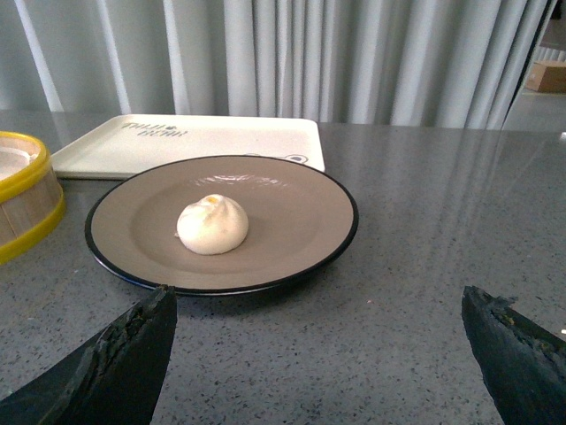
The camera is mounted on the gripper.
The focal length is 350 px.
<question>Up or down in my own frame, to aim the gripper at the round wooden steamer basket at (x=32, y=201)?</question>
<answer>down</answer>
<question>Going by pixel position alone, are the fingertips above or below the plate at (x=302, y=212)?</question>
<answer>below</answer>
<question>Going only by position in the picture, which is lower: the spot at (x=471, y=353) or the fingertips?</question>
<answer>the spot at (x=471, y=353)</answer>
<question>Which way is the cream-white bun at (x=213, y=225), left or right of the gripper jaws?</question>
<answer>left</answer>
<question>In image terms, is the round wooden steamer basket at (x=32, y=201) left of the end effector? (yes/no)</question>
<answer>yes</answer>
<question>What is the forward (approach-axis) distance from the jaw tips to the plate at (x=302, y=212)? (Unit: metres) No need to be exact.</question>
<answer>approximately 0.22 metres</answer>
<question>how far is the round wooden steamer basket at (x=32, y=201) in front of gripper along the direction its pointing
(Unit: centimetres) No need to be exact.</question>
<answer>approximately 21 centimetres</answer>
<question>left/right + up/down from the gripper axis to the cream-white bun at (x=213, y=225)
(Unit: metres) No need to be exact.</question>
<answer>left 0.06 metres; down 0.07 metres</answer>
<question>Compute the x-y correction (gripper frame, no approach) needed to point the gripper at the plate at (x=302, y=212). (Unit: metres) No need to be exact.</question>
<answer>right 0.01 metres; down 0.10 metres</answer>
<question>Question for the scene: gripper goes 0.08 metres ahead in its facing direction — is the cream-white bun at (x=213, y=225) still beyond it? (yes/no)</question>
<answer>yes</answer>
